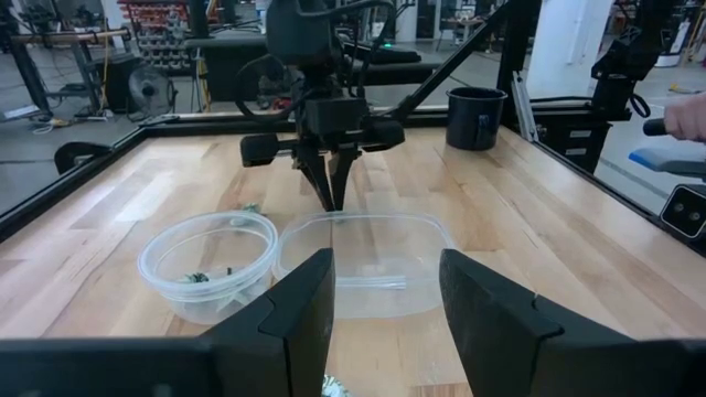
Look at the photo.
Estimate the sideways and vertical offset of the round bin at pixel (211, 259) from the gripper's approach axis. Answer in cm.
Left by 17.5 cm, down by 14.2 cm.
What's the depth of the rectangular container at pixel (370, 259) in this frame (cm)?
Approx. 39.7 cm.
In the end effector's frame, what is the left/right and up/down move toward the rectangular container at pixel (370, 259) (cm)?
Right by 0.4 cm, down by 14.0 cm.
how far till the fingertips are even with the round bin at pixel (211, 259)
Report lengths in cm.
Approx. 25.8 cm.
